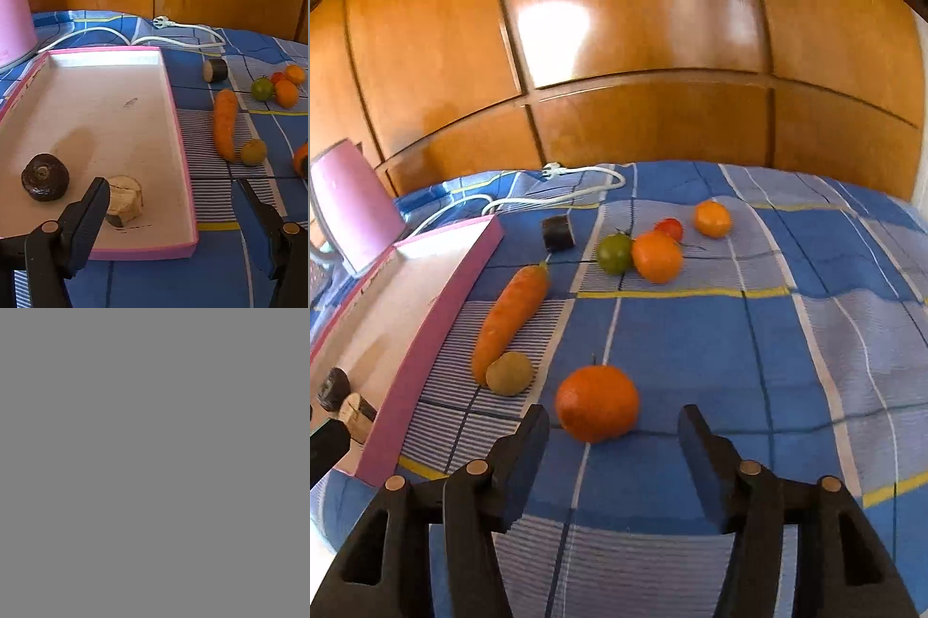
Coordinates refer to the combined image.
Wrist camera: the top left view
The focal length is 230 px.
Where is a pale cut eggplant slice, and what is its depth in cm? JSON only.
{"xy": [123, 199], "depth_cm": 14.8}
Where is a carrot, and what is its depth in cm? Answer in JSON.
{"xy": [225, 123], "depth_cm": 23.1}
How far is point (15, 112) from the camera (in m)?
0.221
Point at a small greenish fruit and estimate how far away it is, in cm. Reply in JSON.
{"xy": [254, 151], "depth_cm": 20.4}
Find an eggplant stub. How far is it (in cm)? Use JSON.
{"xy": [213, 70], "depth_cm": 31.4}
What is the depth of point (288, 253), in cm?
6.1
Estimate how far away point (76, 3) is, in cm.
47.6
